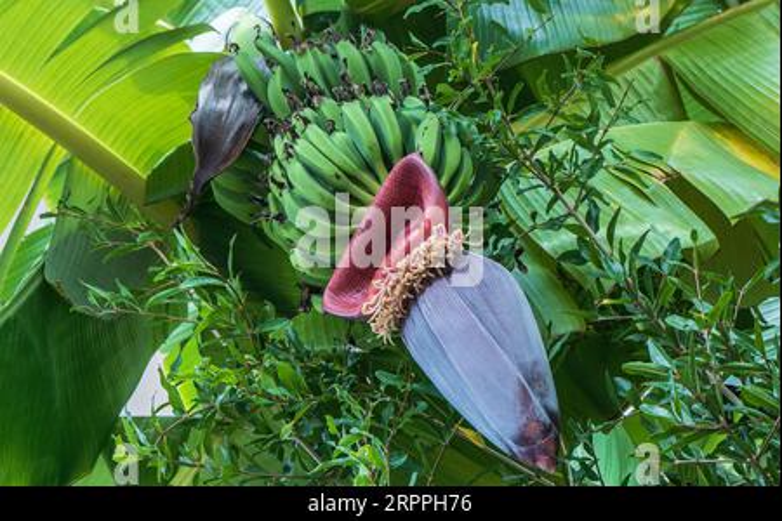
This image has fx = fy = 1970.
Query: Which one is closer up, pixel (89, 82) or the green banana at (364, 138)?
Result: green banana at (364, 138)
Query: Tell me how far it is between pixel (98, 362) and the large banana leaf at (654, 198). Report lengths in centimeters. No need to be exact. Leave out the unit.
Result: 102
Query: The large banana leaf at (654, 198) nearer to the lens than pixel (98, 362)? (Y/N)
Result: Y
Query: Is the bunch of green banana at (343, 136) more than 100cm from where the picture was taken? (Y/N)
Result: Y
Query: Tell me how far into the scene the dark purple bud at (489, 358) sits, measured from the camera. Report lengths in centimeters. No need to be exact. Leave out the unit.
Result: 232
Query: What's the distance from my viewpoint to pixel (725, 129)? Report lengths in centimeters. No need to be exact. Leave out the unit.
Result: 305
